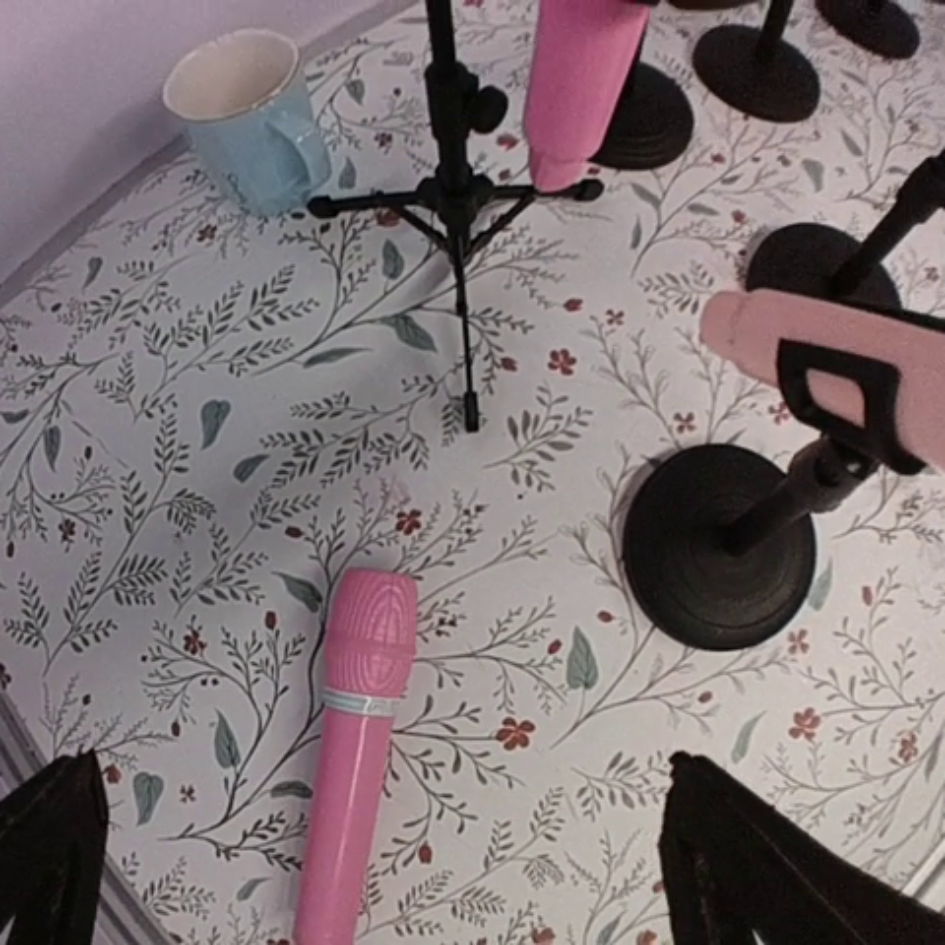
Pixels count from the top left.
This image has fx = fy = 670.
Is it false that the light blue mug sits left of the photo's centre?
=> no
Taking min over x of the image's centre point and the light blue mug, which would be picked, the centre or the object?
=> the object
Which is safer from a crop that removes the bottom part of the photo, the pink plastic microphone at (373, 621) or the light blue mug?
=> the light blue mug
